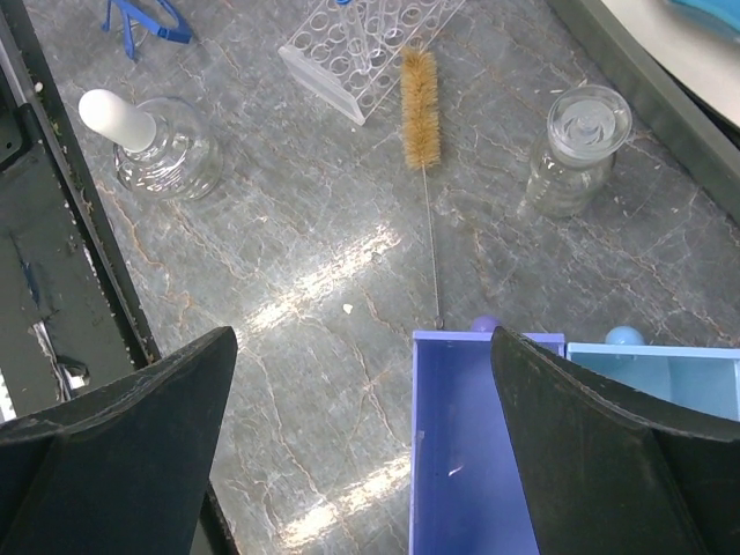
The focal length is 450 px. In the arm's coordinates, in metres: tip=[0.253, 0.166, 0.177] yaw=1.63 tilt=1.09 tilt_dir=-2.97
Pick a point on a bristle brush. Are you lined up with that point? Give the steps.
Bristle brush: at (420, 109)
Spot straight below the gripper: (416, 358)
Offset right in the image ≈ 0.010 m
Offset up in the image ≈ 0.170 m
Image right, in the arm's axes = (cos(yaw), sin(yaw)) = (cos(1.63), sin(1.63)) = (-0.059, 0.998)
Image up, in the arm's axes = (-sin(yaw), cos(yaw)) = (-0.998, -0.059)
Move = offset right × image right + offset up × image up = 0.010 × (-0.059, 0.998) + 0.170 × (-0.998, -0.059) = (-0.170, 0.000) m
New position = tip + move = (0.253, 0.166) + (-0.170, 0.000) = (0.083, 0.166) m
Distance to move = √((-0.170)² + 0.000²) = 0.170 m
Lined up (within 0.02 m)? 0.170 ≥ 0.02, so no
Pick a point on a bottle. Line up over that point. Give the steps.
Bottle: at (590, 120)
Spot straight below the gripper: (416, 358)
Offset right in the image ≈ 0.099 m
Offset up in the image ≈ 0.109 m
Image right, in the arm's axes = (cos(yaw), sin(yaw)) = (cos(1.63), sin(1.63)) = (-0.059, 0.998)
Image up, in the arm's axes = (-sin(yaw), cos(yaw)) = (-0.998, -0.059)
Move = offset right × image right + offset up × image up = 0.099 × (-0.059, 0.998) + 0.109 × (-0.998, -0.059) = (-0.115, 0.092) m
New position = tip + move = (0.253, 0.166) + (-0.115, 0.092) = (0.138, 0.258) m
Distance to move = √((-0.115)² + 0.092²) = 0.147 m
Lined up already (within 0.02 m)? 0.147 ≥ 0.02, so no
